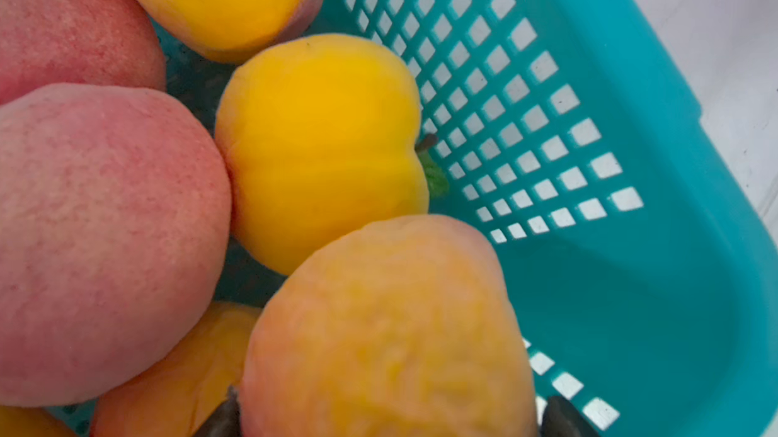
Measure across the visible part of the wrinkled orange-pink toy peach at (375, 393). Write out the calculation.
True span: about 5.4 cm
Opposite edges: (242, 421), (528, 361)
Apparent span = sqrt((528 - 242)^2 + (421 - 361)^2) = 292 px
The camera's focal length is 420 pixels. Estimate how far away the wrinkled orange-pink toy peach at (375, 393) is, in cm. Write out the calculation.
Depth = focal length * true span / apparent span = 420 * 5.4 / 292 = 7.8 cm
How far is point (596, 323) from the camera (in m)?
0.134
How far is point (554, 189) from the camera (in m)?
0.148
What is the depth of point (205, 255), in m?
0.104
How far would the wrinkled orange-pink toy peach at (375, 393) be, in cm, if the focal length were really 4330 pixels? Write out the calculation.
Depth = focal length * true span / apparent span = 4330 * 5.4 / 292 = 80.1 cm
